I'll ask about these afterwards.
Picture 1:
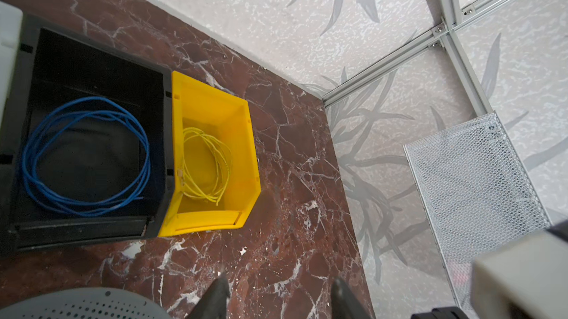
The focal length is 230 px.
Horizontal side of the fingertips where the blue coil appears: left
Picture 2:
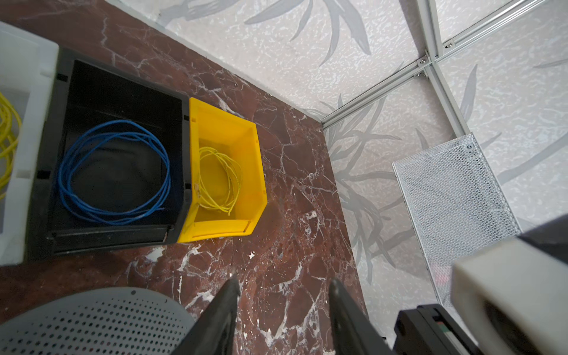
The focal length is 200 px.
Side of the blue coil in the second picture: left.
